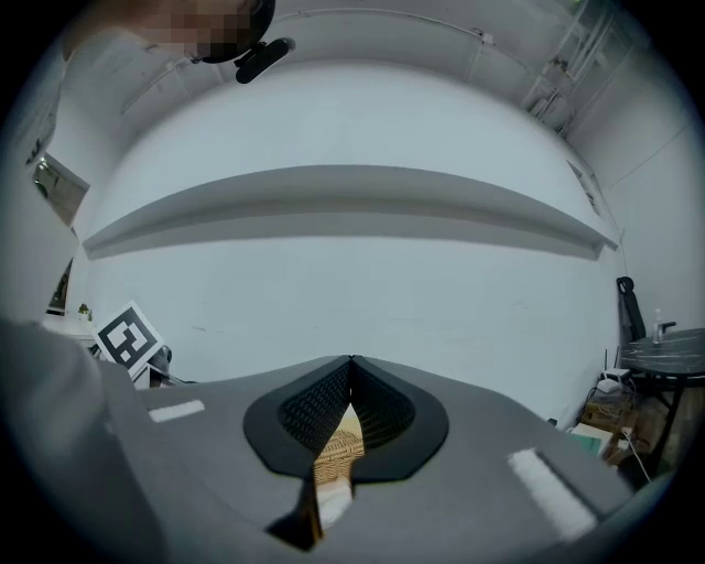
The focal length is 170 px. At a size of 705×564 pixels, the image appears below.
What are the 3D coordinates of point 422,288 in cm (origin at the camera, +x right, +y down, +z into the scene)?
(22.4, 3.6, 51.2)

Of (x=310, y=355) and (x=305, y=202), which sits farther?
(x=305, y=202)

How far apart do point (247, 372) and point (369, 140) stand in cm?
85.7

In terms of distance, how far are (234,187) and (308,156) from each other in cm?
29.1

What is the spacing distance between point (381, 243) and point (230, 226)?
1.933ft

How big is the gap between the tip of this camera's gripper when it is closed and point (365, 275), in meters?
0.418

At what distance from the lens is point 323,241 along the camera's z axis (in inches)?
21.41

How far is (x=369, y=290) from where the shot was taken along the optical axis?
508 mm

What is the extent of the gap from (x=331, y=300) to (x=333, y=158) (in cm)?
43.0

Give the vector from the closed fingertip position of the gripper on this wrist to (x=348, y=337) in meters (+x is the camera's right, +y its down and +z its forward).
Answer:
(-0.007, 0.128, 0.369)

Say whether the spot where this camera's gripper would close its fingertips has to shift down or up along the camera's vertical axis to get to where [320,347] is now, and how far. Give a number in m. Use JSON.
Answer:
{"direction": "down", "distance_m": 0.158}

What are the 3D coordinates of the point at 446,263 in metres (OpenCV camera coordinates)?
(0.326, -0.046, 0.532)

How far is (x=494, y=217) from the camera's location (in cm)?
58.2

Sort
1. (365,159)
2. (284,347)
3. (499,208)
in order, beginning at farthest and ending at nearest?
(499,208), (284,347), (365,159)

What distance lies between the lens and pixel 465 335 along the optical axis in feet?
1.561

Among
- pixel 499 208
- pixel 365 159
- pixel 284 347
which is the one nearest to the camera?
pixel 365 159

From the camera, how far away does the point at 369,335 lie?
47.7cm

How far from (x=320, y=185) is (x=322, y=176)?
0.043 metres

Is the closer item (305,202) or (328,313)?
(328,313)

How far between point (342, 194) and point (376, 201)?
128mm

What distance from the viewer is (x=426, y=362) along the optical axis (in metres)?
0.458

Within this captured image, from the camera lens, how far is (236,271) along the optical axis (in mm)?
516

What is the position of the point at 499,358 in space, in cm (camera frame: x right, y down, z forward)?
(53.7, 30.0, 45.4)

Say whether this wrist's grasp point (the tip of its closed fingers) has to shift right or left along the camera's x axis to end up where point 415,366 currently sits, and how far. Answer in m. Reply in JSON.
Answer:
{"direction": "right", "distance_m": 0.200}

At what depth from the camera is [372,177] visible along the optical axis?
0.472m

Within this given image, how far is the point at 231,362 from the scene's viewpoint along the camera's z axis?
444mm

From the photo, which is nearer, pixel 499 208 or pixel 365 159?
pixel 365 159
